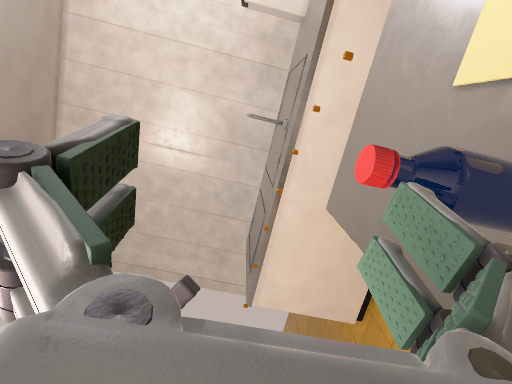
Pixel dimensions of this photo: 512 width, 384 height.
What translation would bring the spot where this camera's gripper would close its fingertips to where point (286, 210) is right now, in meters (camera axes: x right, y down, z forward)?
(0.200, 0.118, 1.744)

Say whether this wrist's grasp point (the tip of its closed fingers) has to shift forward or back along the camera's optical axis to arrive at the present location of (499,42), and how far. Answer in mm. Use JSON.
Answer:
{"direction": "forward", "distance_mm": 272}

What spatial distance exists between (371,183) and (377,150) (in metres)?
0.029

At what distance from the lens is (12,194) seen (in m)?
0.060

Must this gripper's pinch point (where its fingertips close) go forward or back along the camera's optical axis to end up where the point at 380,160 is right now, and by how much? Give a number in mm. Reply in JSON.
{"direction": "forward", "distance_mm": 105}

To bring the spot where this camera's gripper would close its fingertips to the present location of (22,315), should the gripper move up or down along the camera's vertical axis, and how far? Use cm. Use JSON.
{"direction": "down", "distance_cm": 2.5}

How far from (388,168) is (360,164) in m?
0.028

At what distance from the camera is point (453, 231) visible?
9.2 cm

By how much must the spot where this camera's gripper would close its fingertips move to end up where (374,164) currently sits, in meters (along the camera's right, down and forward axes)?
(0.095, -0.028, 0.105)

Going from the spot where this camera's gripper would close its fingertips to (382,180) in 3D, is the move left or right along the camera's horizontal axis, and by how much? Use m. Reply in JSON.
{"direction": "right", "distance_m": 0.105}

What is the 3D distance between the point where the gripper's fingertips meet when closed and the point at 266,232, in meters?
1.791

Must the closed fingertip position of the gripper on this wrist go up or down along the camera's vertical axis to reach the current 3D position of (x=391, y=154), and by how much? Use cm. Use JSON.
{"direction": "up", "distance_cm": 3.7}

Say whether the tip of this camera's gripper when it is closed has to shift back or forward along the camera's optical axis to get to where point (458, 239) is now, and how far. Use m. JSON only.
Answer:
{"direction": "back", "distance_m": 0.040}

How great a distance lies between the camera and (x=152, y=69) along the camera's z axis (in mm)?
2677

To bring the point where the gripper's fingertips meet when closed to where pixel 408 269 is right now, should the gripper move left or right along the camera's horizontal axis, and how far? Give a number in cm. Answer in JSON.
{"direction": "right", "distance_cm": 6.0}

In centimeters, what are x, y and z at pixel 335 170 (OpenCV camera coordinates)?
(51.2, -13.8, 181.2)

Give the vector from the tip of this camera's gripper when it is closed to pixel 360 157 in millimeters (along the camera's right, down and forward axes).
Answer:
(94, -37, 132)

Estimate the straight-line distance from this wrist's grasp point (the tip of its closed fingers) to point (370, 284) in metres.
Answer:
0.063

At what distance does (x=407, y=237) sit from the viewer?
0.367 ft

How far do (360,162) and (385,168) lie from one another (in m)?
0.028
